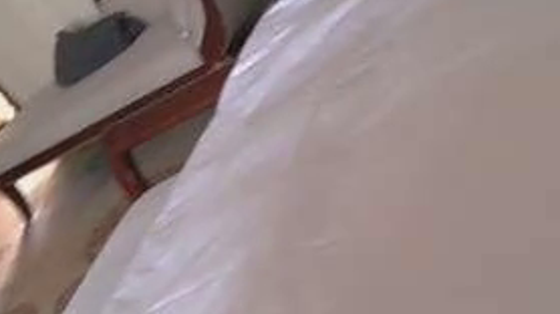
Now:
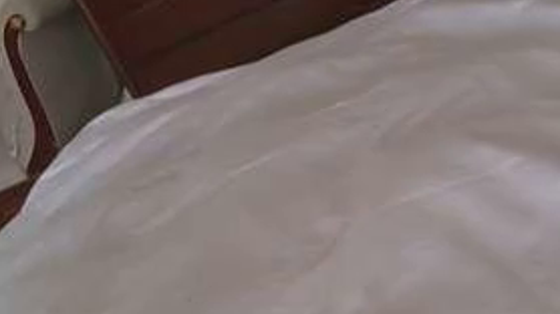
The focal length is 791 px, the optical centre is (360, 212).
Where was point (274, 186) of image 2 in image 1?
[490, 83]
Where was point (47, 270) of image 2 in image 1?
[264, 177]
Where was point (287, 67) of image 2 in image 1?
out of view
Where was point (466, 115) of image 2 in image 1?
out of view
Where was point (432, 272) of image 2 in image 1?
out of view
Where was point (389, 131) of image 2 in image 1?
out of view
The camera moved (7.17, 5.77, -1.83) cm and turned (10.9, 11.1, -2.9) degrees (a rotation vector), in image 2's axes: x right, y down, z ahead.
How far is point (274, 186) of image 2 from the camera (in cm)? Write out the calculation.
Match in image 1: (490, 83)
Lens distortion: small
Without the rotation = (490, 83) rotated by (-10.9, -11.1, 2.9) degrees = (337, 238)
Shift in x = 337 - 274 = 63 px
Pixels from centre = 337 - 360 = -23 px
Depth = (focal length · move right - pixels from centre · move ahead) / shift = (791 · 7.17 - (-23) · (-1.83)) / 63 = (5671.47 - 42.09) / 63 = 5629.38 / 63 = 89.4 cm
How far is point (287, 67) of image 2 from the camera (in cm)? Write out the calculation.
Match in image 1: out of view, so can't triangulate
Estimated depth ≈ 128.1 cm
